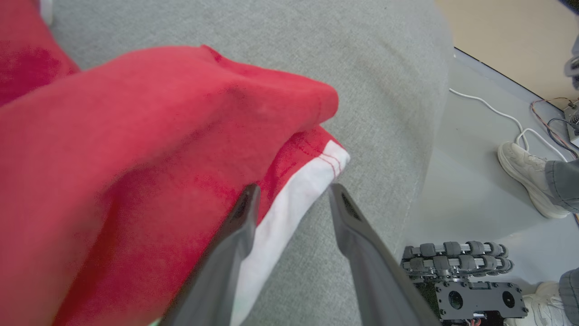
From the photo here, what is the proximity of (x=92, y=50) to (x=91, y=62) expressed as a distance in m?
0.013

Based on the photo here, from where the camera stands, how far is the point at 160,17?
174mm

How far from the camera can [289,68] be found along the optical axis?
0.562ft

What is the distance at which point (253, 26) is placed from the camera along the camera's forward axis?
0.640ft

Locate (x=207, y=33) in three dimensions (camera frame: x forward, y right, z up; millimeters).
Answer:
(175, -63, 97)

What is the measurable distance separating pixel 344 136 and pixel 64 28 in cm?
21.2

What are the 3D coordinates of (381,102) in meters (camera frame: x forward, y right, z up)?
(0.183, 0.079, 0.044)

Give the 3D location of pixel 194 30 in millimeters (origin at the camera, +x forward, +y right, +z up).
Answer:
(173, -73, 99)

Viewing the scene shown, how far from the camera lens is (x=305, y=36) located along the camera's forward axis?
0.205 meters

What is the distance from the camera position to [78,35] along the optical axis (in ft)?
0.479

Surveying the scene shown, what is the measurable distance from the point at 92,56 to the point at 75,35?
2.8cm

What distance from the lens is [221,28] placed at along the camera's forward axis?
0.599ft

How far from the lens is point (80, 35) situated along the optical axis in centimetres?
14.6

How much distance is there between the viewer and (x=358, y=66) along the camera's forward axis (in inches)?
7.79

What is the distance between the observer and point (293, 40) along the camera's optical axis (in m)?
0.195

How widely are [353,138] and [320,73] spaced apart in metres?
0.063
